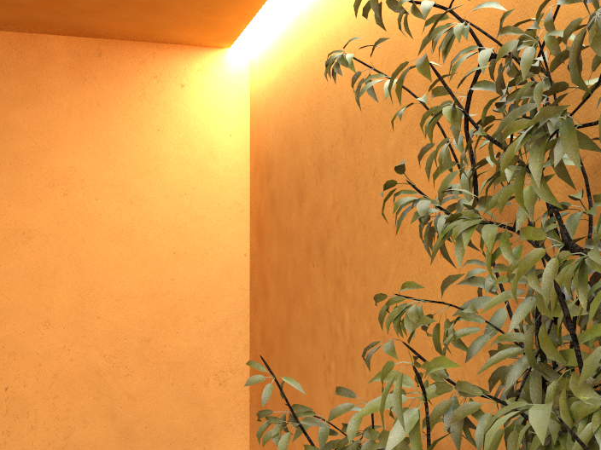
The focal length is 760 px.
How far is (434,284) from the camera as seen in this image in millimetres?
2195

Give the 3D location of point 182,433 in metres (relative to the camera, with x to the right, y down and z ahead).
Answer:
(-0.71, 1.25, 4.51)

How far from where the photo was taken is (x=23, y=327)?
4.27 m

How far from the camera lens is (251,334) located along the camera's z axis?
4583 mm

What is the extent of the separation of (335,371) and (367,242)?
2.09 ft

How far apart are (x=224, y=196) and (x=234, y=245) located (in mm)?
306

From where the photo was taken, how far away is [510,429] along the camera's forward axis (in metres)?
1.26

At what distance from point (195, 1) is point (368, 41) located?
4.29ft

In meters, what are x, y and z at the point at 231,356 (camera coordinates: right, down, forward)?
(-0.42, 0.80, 4.60)

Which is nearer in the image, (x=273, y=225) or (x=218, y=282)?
(x=273, y=225)

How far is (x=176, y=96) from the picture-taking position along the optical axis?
4.53 m

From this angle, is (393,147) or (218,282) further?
(218,282)

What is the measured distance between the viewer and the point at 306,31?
11.5 feet

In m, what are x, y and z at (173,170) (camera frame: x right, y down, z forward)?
(-0.75, -0.33, 4.52)

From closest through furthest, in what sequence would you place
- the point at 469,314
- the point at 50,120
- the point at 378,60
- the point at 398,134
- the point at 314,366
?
the point at 469,314
the point at 398,134
the point at 378,60
the point at 314,366
the point at 50,120

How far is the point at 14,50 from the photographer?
169 inches

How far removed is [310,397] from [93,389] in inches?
62.8

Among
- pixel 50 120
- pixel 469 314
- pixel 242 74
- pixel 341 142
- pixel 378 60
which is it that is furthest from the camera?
pixel 242 74

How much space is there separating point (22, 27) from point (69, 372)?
194 cm

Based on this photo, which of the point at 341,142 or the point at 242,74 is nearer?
the point at 341,142

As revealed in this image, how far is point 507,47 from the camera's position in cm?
123

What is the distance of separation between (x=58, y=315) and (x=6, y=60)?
4.78ft

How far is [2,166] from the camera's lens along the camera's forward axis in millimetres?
4258
